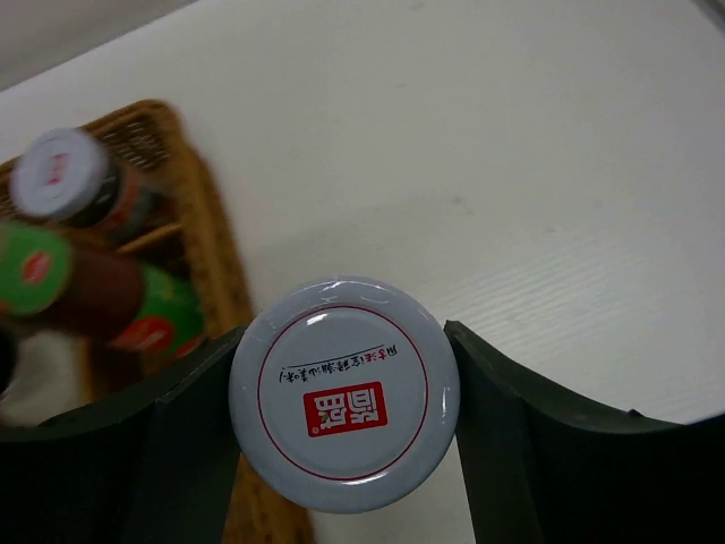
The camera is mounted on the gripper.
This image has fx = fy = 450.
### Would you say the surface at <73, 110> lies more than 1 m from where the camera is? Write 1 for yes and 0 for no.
0

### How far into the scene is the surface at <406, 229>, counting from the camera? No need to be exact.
0.32 m

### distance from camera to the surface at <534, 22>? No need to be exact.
0.36 m

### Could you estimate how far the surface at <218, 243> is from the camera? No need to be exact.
0.32 m

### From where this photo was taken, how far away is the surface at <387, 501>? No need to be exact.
0.10 m

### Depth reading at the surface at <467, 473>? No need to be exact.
0.12 m

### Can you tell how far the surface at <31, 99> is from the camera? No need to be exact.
0.47 m

